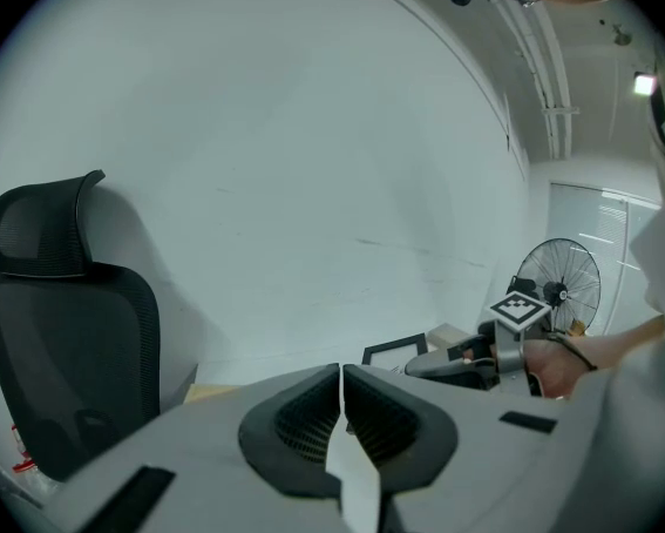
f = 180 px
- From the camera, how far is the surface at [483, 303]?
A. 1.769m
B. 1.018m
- B.
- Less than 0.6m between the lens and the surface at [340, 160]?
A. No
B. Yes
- B.
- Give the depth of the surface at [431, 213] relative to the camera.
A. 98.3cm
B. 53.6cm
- B.
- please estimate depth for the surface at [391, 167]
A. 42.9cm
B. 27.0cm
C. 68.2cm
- A.
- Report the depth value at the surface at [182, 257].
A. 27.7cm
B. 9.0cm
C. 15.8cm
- A.
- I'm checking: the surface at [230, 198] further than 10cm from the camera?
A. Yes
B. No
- A.
